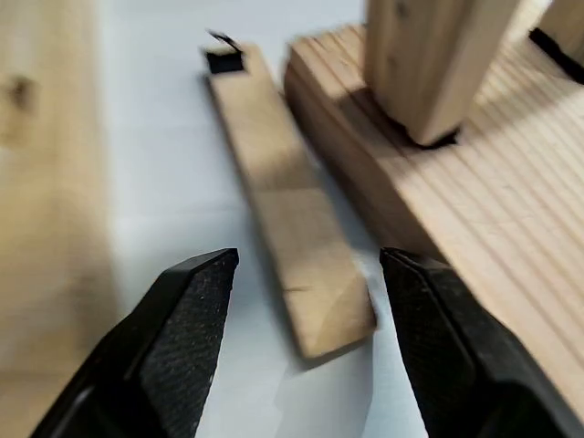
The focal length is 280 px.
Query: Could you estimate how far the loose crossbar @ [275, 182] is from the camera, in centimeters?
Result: 11 centimeters
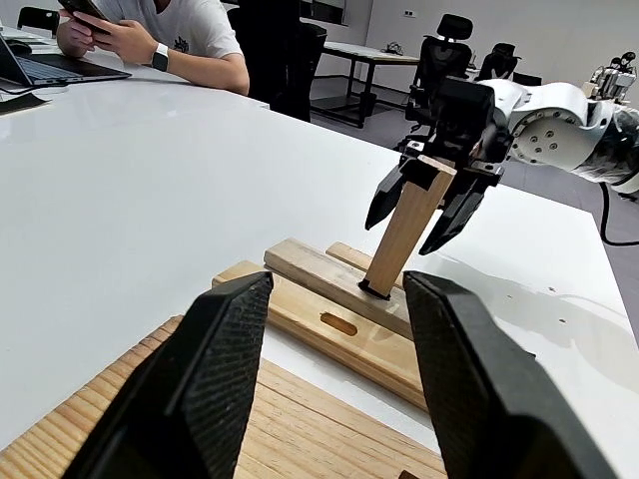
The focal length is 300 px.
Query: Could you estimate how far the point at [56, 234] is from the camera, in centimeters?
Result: 29 centimeters
